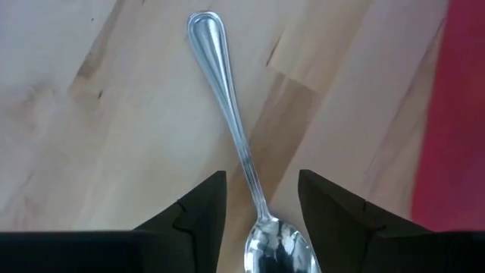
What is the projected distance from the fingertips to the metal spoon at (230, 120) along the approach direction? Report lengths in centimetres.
The metal spoon at (230, 120): 4.0 centimetres.
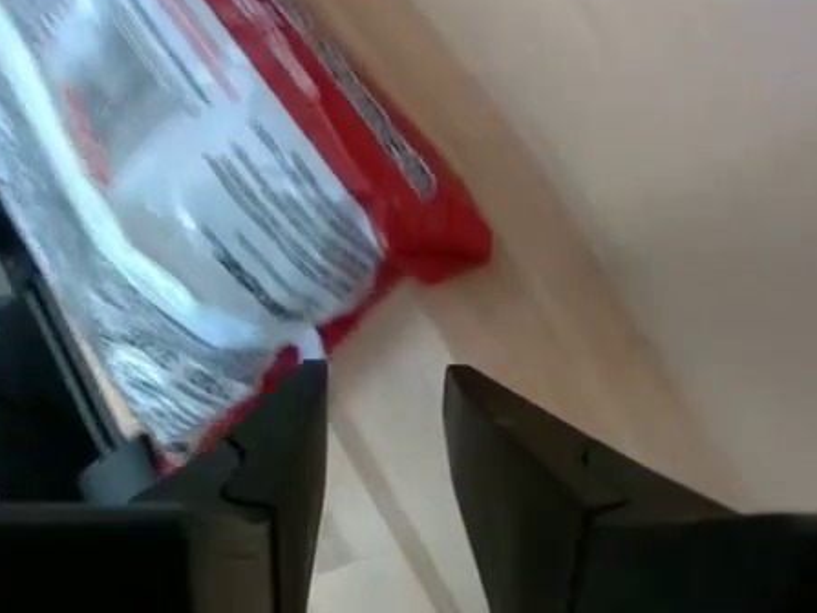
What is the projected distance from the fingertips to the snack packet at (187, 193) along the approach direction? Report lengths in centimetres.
The snack packet at (187, 193): 1.9 centimetres.
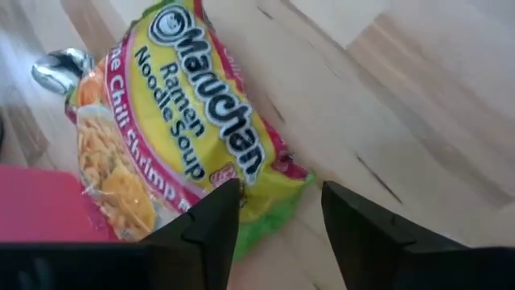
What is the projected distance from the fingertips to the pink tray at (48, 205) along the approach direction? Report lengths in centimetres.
The pink tray at (48, 205): 5.5 centimetres.
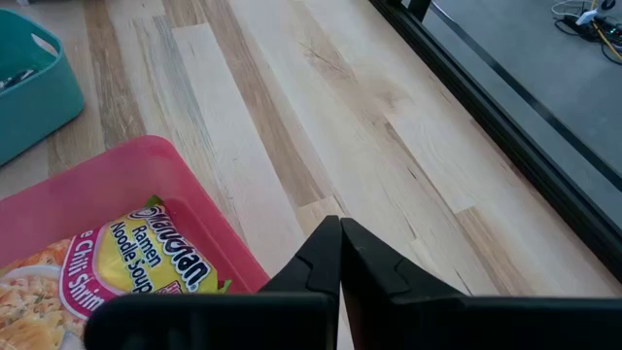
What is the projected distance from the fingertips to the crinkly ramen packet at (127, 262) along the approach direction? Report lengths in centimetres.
The crinkly ramen packet at (127, 262): 5.0 centimetres.
